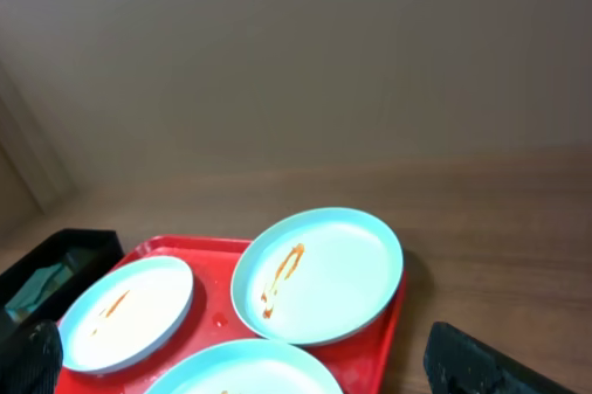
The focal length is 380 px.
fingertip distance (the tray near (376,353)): 27.0 centimetres.
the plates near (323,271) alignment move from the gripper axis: Right 8.6 centimetres, down 17.4 centimetres.
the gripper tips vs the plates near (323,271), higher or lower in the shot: Lower.
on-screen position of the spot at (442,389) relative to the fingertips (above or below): Below.
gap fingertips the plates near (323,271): 33.6 centimetres.
